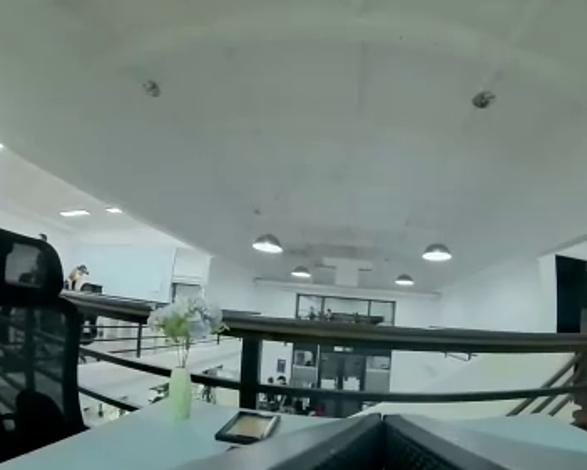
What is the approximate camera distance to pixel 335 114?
2971mm

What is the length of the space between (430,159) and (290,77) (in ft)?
6.48

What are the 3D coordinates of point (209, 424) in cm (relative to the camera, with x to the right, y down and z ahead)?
(-22.2, 41.3, 49.7)

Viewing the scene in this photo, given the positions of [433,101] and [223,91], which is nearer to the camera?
[433,101]

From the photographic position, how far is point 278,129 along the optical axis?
329.6 cm

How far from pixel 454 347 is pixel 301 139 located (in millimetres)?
3216

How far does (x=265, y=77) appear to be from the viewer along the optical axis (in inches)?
106.09

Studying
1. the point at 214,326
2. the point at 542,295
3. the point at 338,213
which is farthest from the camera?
the point at 338,213

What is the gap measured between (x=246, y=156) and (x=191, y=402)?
138.65 inches

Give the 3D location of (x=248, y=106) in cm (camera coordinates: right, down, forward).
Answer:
(-57.1, -149.7, 303.2)

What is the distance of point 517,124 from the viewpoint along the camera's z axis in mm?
2055

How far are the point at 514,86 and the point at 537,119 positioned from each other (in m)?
0.52

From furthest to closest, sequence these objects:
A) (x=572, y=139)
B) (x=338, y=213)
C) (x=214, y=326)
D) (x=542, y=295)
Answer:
(x=338, y=213) → (x=542, y=295) → (x=572, y=139) → (x=214, y=326)

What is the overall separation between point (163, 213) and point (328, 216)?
107.64 inches

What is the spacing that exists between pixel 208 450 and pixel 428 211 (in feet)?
14.50

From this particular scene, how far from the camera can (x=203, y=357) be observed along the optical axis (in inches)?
166.94

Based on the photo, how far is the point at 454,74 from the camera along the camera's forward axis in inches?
79.32

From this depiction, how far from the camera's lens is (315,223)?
507.5cm

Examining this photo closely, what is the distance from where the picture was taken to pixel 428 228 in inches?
171.44

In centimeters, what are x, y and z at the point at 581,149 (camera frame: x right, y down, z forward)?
(302.2, -123.4, 168.4)

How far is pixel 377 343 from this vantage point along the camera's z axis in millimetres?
676

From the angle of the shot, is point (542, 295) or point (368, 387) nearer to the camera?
point (542, 295)
